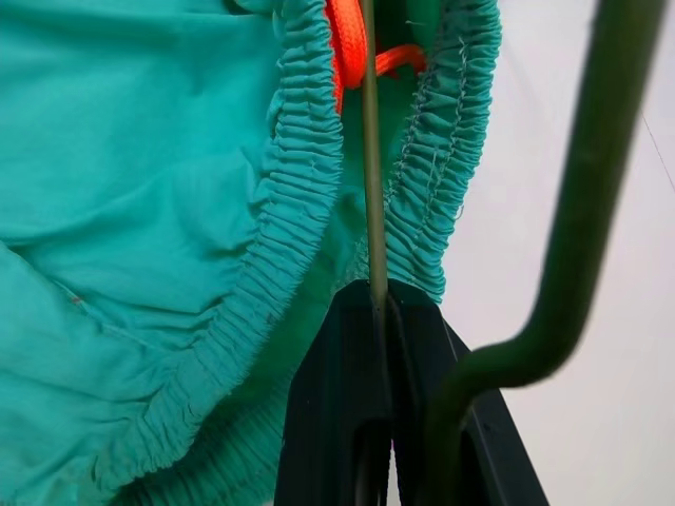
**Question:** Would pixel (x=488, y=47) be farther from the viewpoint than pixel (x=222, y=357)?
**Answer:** Yep.

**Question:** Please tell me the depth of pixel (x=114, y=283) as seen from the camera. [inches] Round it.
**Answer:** Around 4 inches.

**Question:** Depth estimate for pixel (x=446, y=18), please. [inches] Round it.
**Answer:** Around 4 inches.

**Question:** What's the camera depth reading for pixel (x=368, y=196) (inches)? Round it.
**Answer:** Around 3 inches.

